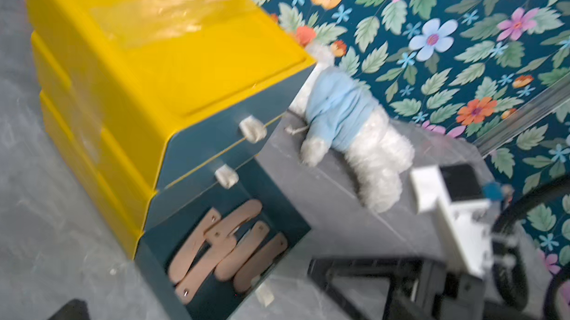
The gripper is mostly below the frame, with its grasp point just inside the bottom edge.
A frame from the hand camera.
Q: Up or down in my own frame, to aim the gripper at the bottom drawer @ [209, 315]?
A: It's down in the gripper's frame.
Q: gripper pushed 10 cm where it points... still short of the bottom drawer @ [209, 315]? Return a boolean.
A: True
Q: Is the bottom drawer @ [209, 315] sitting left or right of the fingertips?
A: I'd say left.
